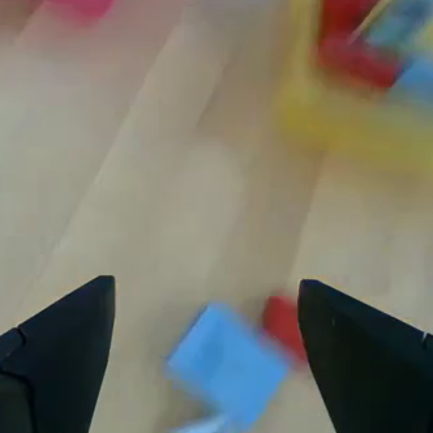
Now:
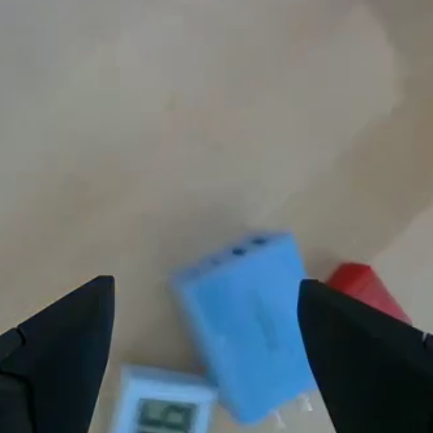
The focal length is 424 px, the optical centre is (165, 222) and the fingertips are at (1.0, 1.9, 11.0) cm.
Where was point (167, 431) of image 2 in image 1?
out of view
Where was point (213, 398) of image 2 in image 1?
[226, 422]
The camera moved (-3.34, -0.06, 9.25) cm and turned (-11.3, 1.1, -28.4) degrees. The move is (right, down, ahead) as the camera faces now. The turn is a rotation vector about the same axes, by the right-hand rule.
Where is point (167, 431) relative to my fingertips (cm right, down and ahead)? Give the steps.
In image 1: out of view, so can't triangulate
Depth by eye ≈ 15.4 cm
Right of the camera = (x − centre x) × depth ÷ focal length = (167 − 165) × 15.4 ÷ 424 = 0.1 cm
Down from the camera = (y − centre y) × depth ÷ focal length = (431 − 222) × 15.4 ÷ 424 = 7.6 cm
Offset = (right, down, depth) − fingertips = (0.1, 7.6, 15.4) − (1.0, 1.9, 11.0) = (-0.9, 5.7, 4.4) cm
Is that point where the fingertips would close? no
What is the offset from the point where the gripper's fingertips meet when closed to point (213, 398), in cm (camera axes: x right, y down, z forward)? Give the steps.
In image 1: (226, 422)
Lens distortion: small
With the camera's turn undone = (226, 422) rotated by (11.3, -1.1, 28.4) degrees = (138, 333)
Shift in x = 138 − 213 = -75 px
Pixels from centre = 138 − 165 = -27 px
Depth = (focal length × move right − pixels from centre × move ahead) ÷ shift = (424 × (-3.34) − (-27) × 9.25) ÷ (-75) = (-1416.16 − (-249.75)) ÷ (-75) = -1166.41 ÷ (-75) = 15.6 cm
Right of the camera = (x − centre x) × depth ÷ focal length = (213 − 165) × 15.6 ÷ 424 = 1.8 cm
Down from the camera = (y − centre y) × depth ÷ focal length = (398 − 222) × 15.6 ÷ 424 = 6.5 cm
Offset = (right, down, depth) − fingertips = (1.8, 6.5, 15.6) − (1.0, 1.9, 11.0) = (0.8, 4.6, 4.6) cm
Is that point where the fingertips would close? no
